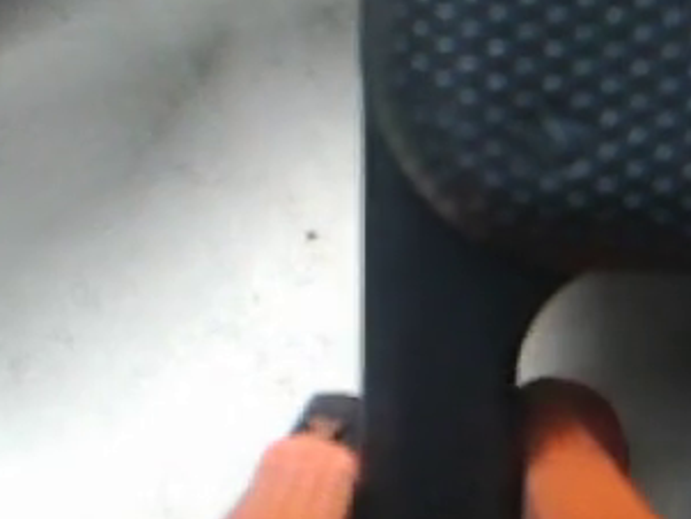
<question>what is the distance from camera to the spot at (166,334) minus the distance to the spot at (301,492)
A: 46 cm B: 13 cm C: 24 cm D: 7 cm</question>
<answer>D</answer>
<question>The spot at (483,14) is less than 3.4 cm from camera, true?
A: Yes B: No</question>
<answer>B</answer>
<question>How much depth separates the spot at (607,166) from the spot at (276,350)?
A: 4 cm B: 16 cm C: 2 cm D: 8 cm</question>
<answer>D</answer>
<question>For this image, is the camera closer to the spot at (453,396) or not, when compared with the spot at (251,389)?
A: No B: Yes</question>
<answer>B</answer>
